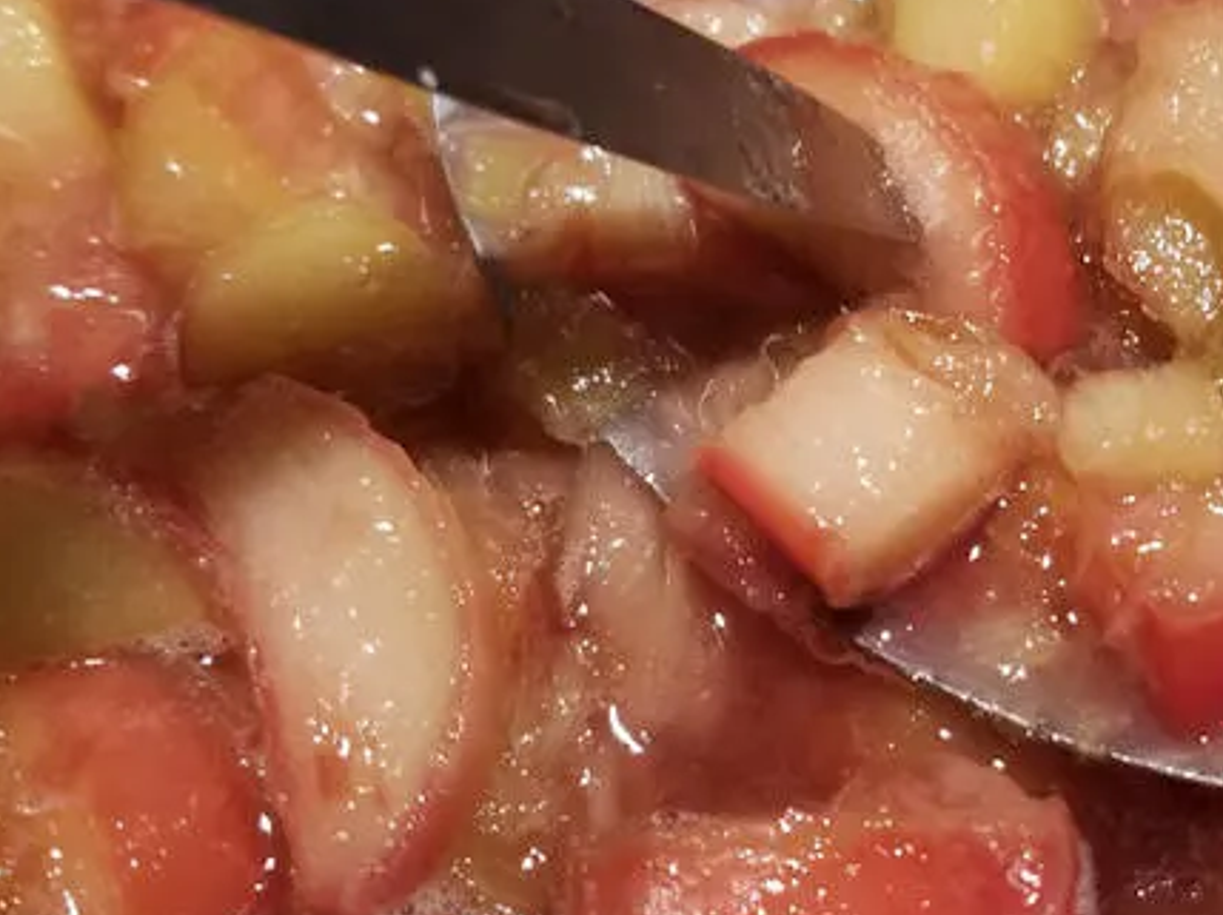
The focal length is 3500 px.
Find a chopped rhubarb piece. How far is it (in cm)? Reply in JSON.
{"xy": [352, 642], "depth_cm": 19.6}
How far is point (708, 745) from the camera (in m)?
0.203
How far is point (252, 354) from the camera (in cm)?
20.8
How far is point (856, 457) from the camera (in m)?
0.195
